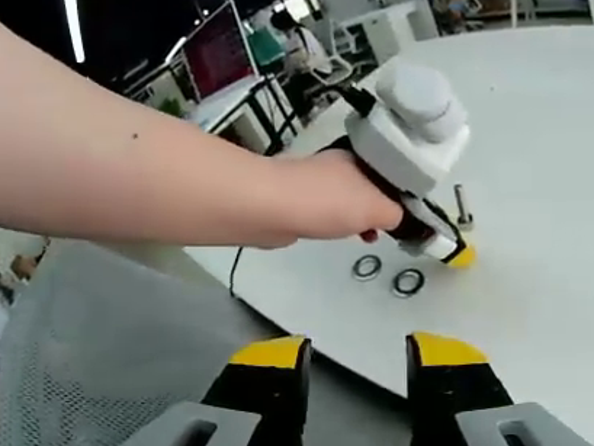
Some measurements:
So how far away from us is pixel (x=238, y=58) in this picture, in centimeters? ~74.5cm
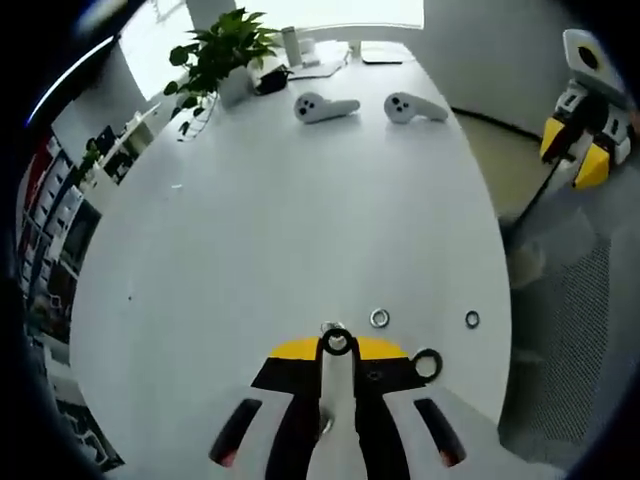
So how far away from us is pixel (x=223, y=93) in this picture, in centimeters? ~52.3cm
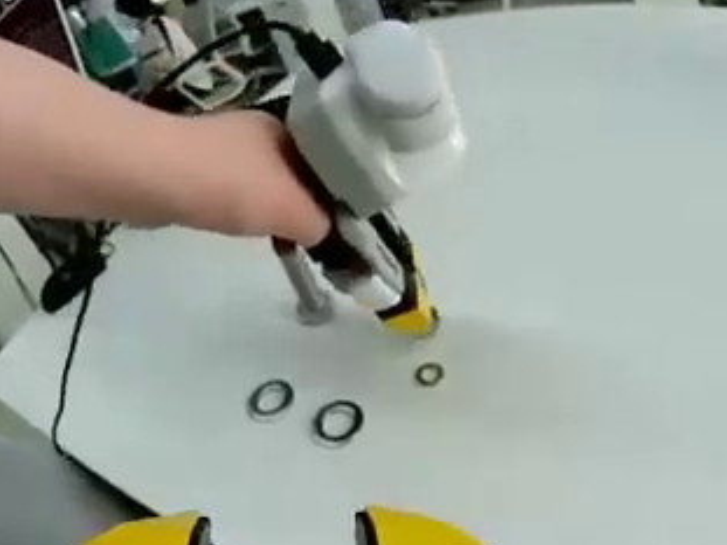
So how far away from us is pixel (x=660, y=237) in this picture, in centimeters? ~35.9cm
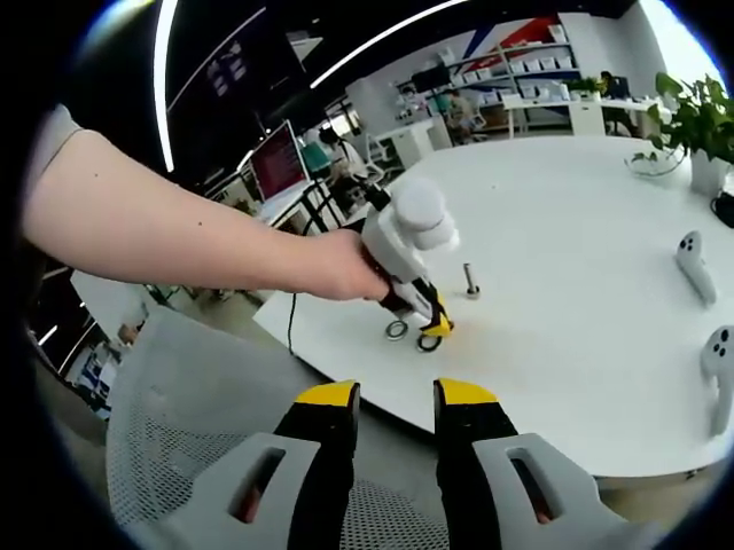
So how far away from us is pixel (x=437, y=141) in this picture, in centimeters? ~346.2cm
